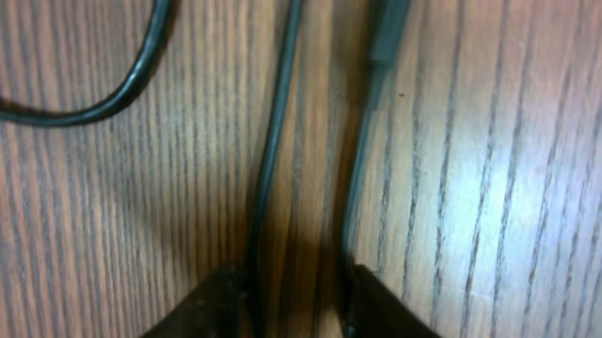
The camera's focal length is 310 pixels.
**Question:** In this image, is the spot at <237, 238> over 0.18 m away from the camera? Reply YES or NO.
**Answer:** NO

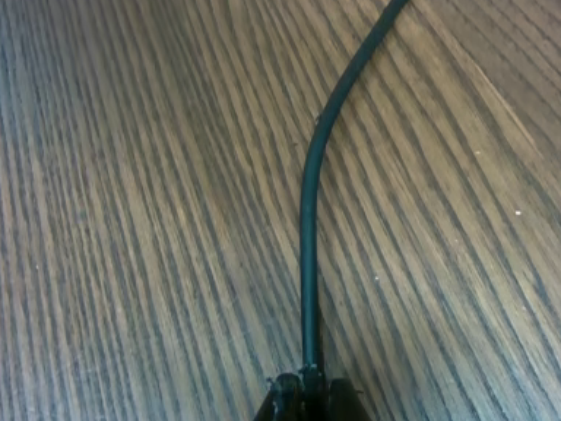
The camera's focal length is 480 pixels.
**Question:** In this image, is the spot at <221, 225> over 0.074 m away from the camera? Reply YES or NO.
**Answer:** YES

